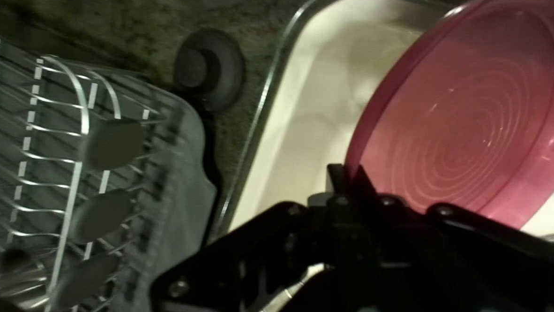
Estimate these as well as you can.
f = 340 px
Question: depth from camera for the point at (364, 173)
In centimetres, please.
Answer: About 15.4 cm.

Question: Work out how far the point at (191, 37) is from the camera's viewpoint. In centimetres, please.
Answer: About 34.8 cm.

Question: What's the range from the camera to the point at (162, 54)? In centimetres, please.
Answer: About 37.1 cm.

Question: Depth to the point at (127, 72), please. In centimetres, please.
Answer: About 33.8 cm.

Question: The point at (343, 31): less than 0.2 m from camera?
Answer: No.

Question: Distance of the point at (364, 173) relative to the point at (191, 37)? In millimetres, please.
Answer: About 264 mm.

